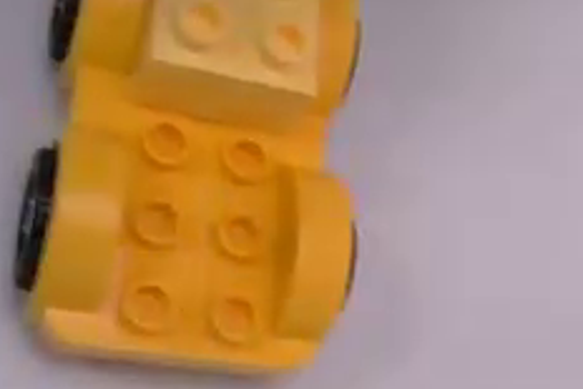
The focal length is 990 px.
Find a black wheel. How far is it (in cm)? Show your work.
Location: (43, 166)
Endpoints: (22, 290), (46, 146)
Span in the image = √((46 - 22)² + (290 - 146)²) = 146 px
Actual span ≈ 2.6 cm
Depth = focal length × actual span / span in the image = 990 × 2.6 / 146 = 17.6 cm
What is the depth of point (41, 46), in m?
0.21
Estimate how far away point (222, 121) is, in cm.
19.2
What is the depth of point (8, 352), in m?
0.18
